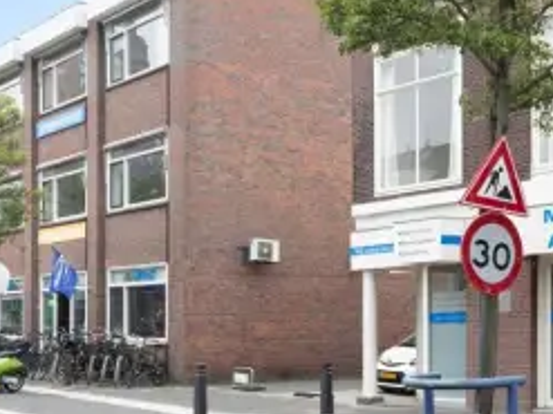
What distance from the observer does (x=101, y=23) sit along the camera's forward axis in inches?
1251

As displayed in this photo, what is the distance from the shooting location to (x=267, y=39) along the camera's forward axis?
97.3 feet

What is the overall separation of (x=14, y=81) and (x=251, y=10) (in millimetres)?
10641

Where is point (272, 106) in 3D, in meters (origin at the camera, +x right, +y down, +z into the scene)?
(-0.11, -2.39, 29.67)

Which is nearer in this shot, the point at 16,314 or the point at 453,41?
the point at 453,41

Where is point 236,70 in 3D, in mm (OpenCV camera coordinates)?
(-937, -3183, 29013)

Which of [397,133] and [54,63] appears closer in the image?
[397,133]

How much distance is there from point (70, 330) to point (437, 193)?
13.0 meters

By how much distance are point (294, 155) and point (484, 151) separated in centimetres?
996

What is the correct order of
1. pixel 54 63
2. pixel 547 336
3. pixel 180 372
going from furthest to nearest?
pixel 54 63 > pixel 180 372 > pixel 547 336

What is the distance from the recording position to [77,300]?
107 ft

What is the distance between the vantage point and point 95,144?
104ft

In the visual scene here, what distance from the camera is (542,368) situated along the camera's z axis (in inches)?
786

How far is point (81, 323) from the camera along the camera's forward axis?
32.4 metres

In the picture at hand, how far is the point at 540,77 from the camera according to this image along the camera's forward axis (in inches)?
562

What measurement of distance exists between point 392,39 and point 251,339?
15.3 metres

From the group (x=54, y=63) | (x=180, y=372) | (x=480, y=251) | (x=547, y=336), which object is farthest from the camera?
(x=54, y=63)

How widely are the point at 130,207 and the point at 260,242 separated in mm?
3698

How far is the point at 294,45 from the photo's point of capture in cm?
3015

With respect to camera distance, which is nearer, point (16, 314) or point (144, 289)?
point (144, 289)

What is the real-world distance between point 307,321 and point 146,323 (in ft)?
12.4

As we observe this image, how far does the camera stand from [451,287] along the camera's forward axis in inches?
872

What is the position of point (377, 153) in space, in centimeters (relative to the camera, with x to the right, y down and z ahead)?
(183, -99, 2316)
